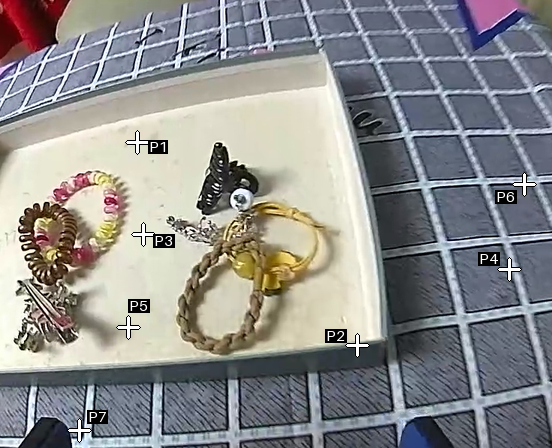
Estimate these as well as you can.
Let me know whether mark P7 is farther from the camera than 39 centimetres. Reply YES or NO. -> NO
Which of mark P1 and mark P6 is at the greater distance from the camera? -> Mark P1
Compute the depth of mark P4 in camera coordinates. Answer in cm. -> 23.0 centimetres
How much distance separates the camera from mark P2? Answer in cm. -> 18.1 centimetres
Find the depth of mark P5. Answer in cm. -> 23.5 centimetres
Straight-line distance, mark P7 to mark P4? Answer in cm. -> 24.6 centimetres
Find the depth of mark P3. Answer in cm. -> 26.8 centimetres
